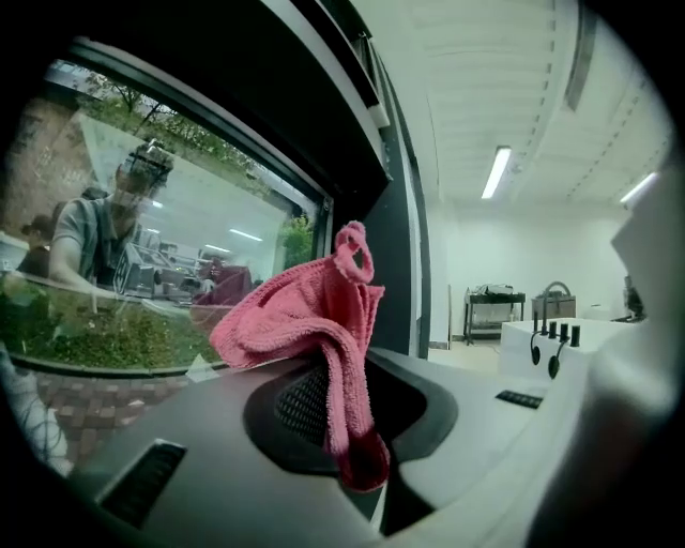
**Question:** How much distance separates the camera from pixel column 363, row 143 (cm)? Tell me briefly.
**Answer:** Somewhere near 12.6 centimetres.

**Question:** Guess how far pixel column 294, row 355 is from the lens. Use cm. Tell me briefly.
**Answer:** Close to 8.2 centimetres.

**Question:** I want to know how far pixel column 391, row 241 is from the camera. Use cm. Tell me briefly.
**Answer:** Pixel column 391, row 241 sits about 15.5 centimetres away.

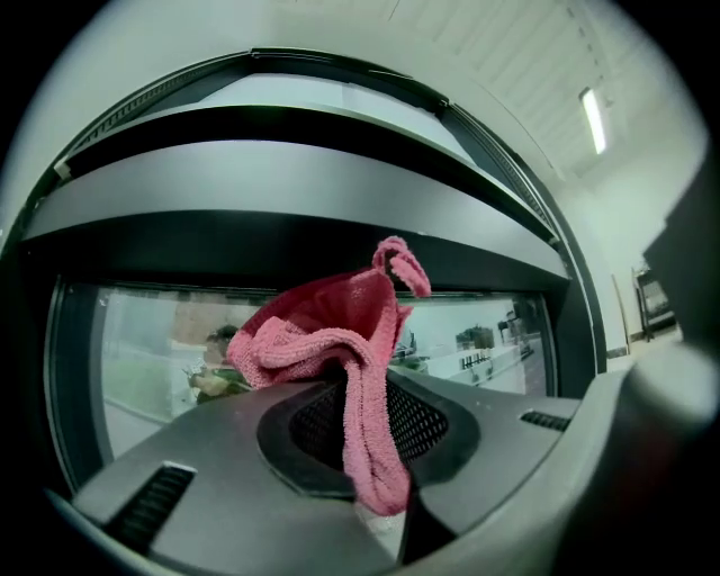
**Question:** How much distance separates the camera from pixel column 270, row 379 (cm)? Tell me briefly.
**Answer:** Somewhere near 7.5 centimetres.

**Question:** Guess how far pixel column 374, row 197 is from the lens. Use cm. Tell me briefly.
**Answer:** Close to 7.6 centimetres.

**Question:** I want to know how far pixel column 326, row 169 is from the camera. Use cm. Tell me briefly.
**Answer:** Pixel column 326, row 169 sits about 7.2 centimetres away.

